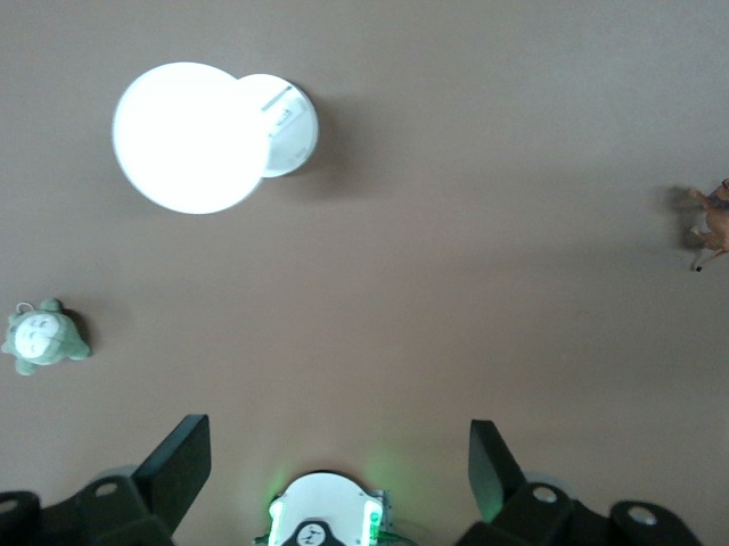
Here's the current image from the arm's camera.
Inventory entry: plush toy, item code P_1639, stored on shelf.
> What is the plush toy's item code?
The plush toy's item code is P_1639.
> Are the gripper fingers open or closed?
Open
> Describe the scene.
A plain grey-brown surface holds a bright white round object overlapping a smaller white round one, a green plush toy with a pale face on the left, and a brown animal figure cut off at the right edge. Two black gripper fingers reach in from the bottom, with a white device showing green lights between them.
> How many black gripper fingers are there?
There are two black gripper fingers.
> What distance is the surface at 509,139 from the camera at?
~53.9 centimetres
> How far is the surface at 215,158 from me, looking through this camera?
~34.9 centimetres
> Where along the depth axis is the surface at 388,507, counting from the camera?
~73.1 centimetres
